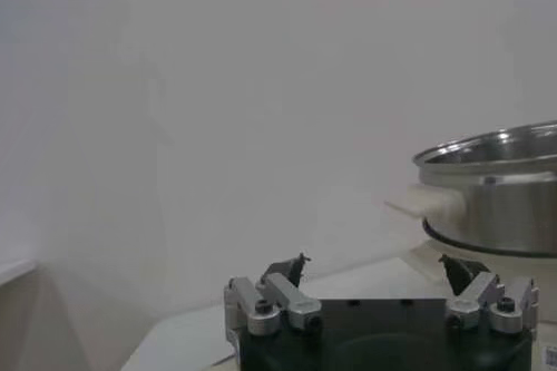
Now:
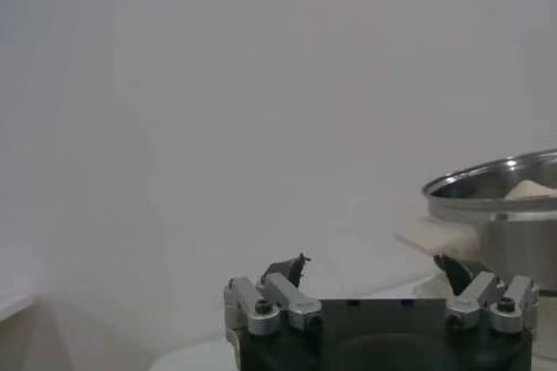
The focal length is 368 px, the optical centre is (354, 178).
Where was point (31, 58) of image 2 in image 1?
[22, 22]
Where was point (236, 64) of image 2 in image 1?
[232, 33]
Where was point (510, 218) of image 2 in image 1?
[498, 182]
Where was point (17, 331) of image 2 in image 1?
[18, 295]
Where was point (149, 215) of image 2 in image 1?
[146, 184]
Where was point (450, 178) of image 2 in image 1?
[442, 149]
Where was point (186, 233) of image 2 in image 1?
[182, 203]
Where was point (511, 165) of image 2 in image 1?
[504, 138]
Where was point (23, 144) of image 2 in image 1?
[17, 111]
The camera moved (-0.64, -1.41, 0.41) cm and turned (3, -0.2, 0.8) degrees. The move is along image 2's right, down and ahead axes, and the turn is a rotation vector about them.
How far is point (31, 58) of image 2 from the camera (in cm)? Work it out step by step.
Match in image 1: (22, 22)
Lens distortion: small
Without the rotation = (22, 22) rotated by (-3, 0.2, -0.8) degrees = (29, 49)
Shift in y = 49 - 58 = -9 px, too small to triangulate
Depth by eye: about 57.2 cm
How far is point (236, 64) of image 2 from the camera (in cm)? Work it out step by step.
Match in image 1: (232, 33)
Lens distortion: small
Without the rotation = (232, 33) rotated by (-3, 0.2, -0.8) degrees = (234, 57)
Shift in y = 57 - 64 = -7 px, too small to triangulate
Depth by eye: about 63.1 cm
